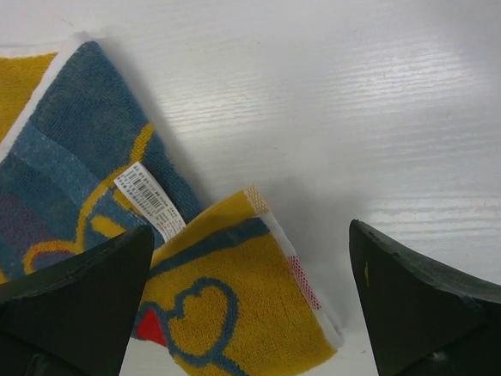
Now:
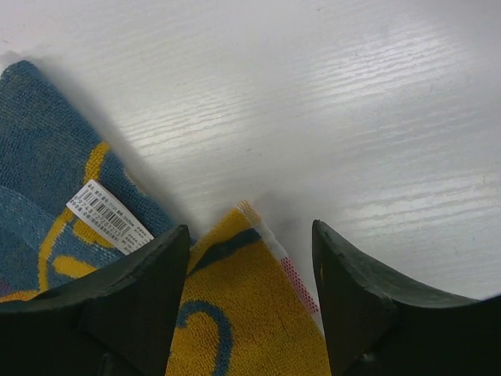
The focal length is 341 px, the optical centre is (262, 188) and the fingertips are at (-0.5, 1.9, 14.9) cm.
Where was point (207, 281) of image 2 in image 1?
[219, 263]
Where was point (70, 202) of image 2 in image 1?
[117, 179]
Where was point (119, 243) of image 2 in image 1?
[152, 219]
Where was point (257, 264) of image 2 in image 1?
[265, 256]
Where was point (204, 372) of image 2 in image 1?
[211, 336]
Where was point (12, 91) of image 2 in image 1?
[84, 64]
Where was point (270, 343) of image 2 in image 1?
[271, 323]
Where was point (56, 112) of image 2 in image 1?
[118, 89]
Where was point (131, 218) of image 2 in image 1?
[165, 199]
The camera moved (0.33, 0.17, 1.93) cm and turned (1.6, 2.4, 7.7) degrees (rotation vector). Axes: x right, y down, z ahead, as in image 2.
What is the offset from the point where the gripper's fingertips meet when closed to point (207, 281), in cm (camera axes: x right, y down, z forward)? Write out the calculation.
In image 1: (219, 263)
Lens distortion: small
Corrected for the turn = (219, 263) rotated by (-1.6, -2.4, -7.7) degrees = (215, 280)
Shift in x = 215 − 207 = 8 px, too small to triangulate
Depth ≈ 15.2 cm
Right of the camera = (x − centre x) × depth ÷ focal length = (207 − 262) × 15.2 ÷ 341 = -2.5 cm
Down from the camera = (y − centre y) × depth ÷ focal length = (281 − 188) × 15.2 ÷ 341 = 4.1 cm
From the fingertips = (right, down, depth) − fingertips = (-2.5, 4.1, 15.2) − (-0.5, 1.9, 14.9) = (-2.0, 2.2, 0.3) cm
Between the fingers? maybe
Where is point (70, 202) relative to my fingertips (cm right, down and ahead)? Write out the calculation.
In image 1: (117, 179)
Lens distortion: small
Corrected for the turn = (117, 179) rotated by (-1.6, -2.4, -7.7) degrees = (101, 209)
Shift in x = 101 − 70 = 31 px
Pixels from centre = 101 − 262 = -161 px
Depth = (focal length × move right − pixels from centre × move ahead) ÷ shift = (341 × 0.33 − (-161) × 1.93) ÷ 31 = (112.53 − (-310.73)) ÷ 31 = 423.26 ÷ 31 = 13.7 cm
Right of the camera = (x − centre x) × depth ÷ focal length = (70 − 262) × 13.7 ÷ 341 = -7.7 cm
Down from the camera = (y − centre y) × depth ÷ focal length = (202 − 188) × 13.7 ÷ 341 = 0.6 cm
From the fingertips = (right, down, depth) − fingertips = (-7.7, 0.6, 13.7) − (-0.5, 1.9, 14.9) = (-7.2, -1.3, -1.2) cm
Between the fingers? no
